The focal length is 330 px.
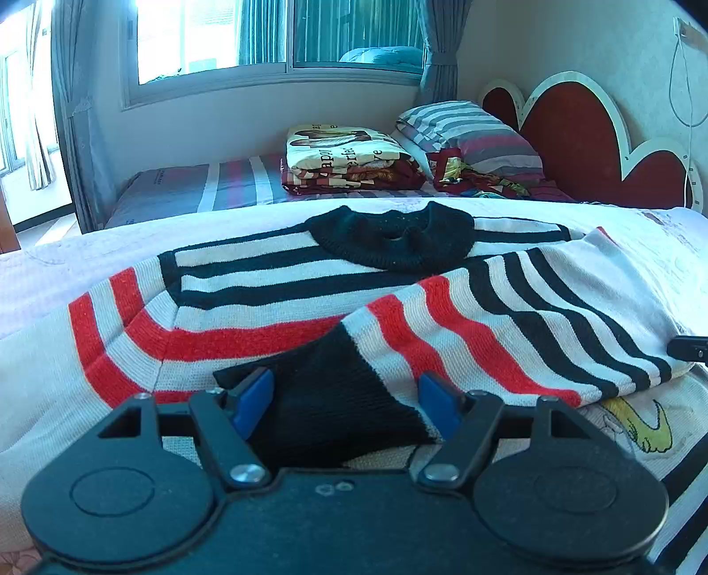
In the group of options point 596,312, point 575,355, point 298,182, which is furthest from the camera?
point 298,182

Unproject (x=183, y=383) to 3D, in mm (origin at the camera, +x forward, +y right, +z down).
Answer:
(149, -83, 43)

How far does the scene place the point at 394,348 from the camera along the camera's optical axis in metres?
0.17

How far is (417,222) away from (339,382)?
200 mm

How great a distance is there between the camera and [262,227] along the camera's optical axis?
0.917 feet

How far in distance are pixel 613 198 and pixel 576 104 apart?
18.74 inches

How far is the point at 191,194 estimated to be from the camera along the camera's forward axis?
1128 millimetres

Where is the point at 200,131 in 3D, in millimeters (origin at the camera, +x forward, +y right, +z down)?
(1380, -732, -847)

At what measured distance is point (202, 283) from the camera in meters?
0.21

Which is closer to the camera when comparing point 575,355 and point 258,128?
point 575,355

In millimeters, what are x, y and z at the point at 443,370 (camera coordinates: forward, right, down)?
(165, 51, 37)

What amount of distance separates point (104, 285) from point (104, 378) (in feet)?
0.31

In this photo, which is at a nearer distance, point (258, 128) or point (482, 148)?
point (482, 148)

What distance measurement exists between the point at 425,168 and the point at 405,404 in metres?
1.33

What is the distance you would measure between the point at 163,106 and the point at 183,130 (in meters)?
0.18

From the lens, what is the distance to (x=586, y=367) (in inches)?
6.55

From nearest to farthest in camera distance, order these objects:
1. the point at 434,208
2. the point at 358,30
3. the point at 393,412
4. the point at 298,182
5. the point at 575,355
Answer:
the point at 393,412 < the point at 575,355 < the point at 434,208 < the point at 298,182 < the point at 358,30

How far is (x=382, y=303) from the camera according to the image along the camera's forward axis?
0.19 metres

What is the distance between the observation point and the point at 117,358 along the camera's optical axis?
0.15 metres

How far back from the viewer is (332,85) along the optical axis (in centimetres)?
145.5

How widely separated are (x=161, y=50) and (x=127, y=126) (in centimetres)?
47.9

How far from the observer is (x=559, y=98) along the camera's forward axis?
1115 millimetres

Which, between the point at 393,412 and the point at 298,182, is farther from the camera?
the point at 298,182
